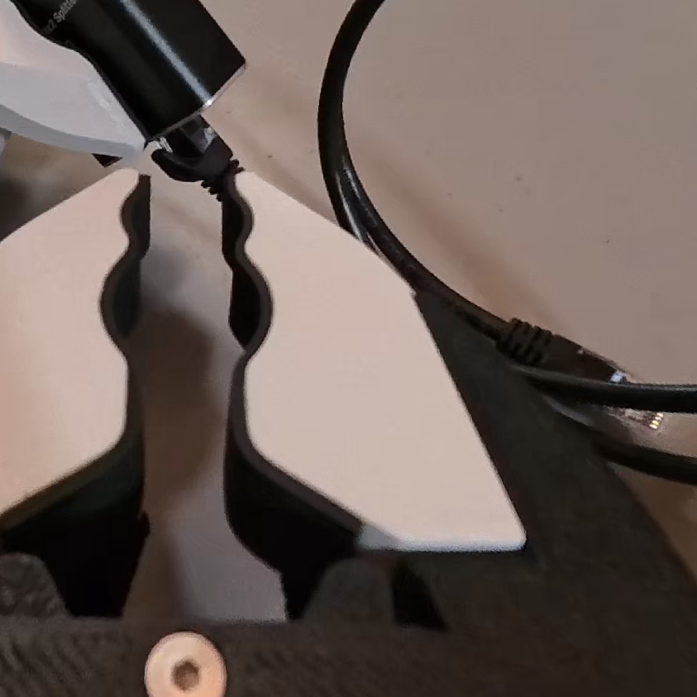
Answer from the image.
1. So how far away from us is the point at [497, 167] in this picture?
Approx. 23.3 cm
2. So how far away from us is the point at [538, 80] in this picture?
Approx. 25.2 cm
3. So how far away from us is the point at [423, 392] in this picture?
Approx. 8.8 cm
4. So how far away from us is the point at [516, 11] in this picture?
Approx. 27.1 cm
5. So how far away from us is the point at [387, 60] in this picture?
Approx. 25.7 cm
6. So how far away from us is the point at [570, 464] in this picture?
Approx. 8.4 cm
